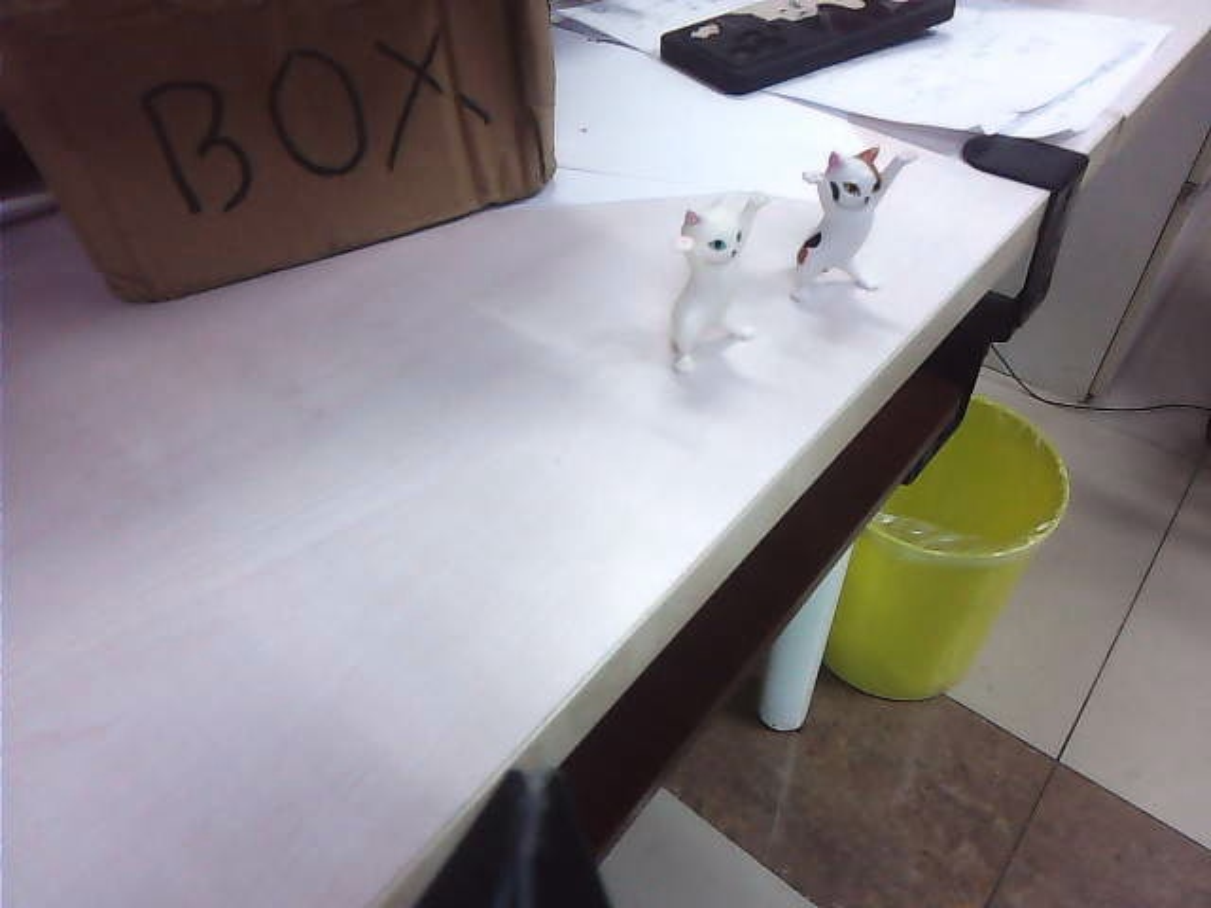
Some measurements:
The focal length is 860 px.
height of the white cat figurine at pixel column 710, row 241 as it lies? It stands 5.0 centimetres high.
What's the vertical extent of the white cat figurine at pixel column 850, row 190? Its top is 4.9 centimetres up.
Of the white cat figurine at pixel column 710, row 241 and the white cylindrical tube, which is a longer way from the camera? The white cylindrical tube, I'd say.
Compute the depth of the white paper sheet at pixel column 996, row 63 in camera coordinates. It's roughly 48.2 centimetres from the lens.
